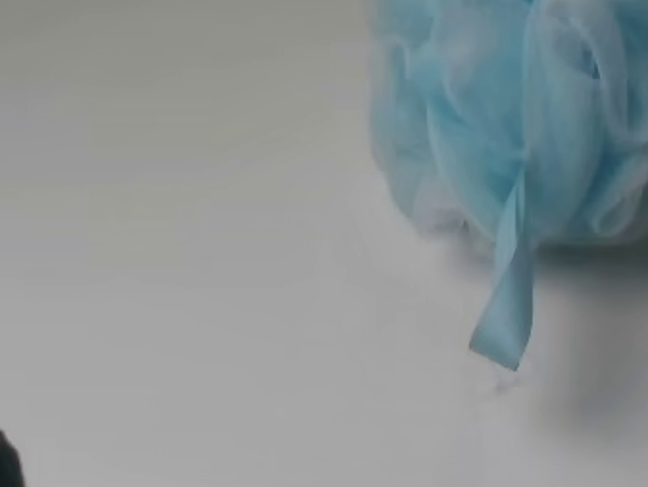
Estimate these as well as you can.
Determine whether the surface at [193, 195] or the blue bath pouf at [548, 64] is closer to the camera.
The blue bath pouf at [548, 64], by the look of it.
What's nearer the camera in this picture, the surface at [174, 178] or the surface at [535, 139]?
That would be the surface at [535, 139].
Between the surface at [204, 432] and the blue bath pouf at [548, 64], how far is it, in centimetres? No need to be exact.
17 centimeters
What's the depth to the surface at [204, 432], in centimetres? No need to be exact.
The depth is 42 centimeters.
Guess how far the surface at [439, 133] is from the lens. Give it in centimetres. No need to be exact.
The depth is 40 centimeters.
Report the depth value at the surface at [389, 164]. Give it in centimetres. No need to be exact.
The depth is 42 centimeters.
